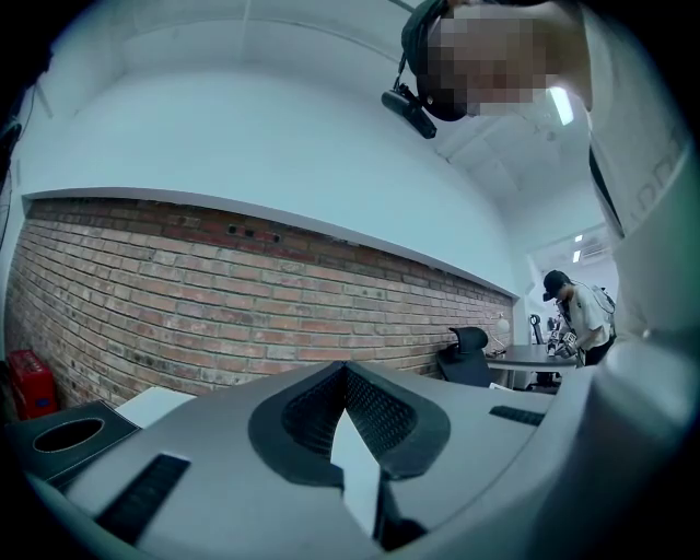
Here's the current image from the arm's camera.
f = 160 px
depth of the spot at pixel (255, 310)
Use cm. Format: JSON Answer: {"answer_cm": 60.7}
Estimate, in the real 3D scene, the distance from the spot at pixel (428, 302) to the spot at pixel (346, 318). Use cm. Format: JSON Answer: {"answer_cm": 60.8}
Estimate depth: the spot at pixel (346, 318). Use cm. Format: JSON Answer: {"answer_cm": 76.5}
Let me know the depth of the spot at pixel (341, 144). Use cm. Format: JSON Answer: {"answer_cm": 83.5}
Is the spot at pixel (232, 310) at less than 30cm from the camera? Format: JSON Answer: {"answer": false}
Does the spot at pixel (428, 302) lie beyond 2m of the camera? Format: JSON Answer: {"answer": false}
